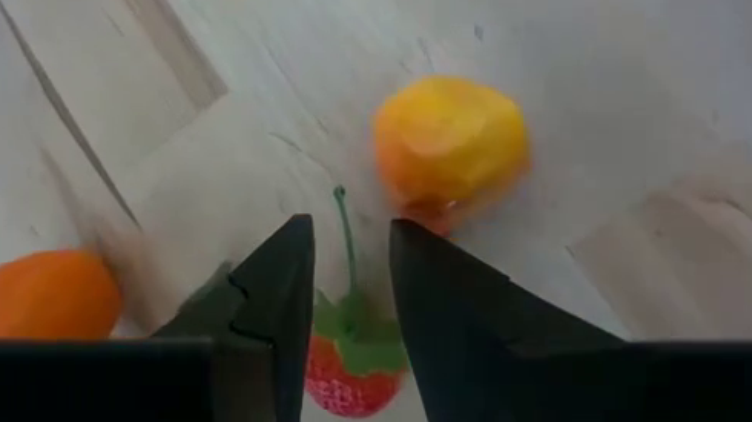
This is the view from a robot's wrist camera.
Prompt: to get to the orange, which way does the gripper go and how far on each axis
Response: left 2.9 inches, down 0.5 inches and back 0.2 inches

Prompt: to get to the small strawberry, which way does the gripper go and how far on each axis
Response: left 0.1 inches, down 1.2 inches and back 0.3 inches

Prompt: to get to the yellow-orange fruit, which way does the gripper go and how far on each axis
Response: right 0.6 inches, up 0.9 inches and back 0.4 inches

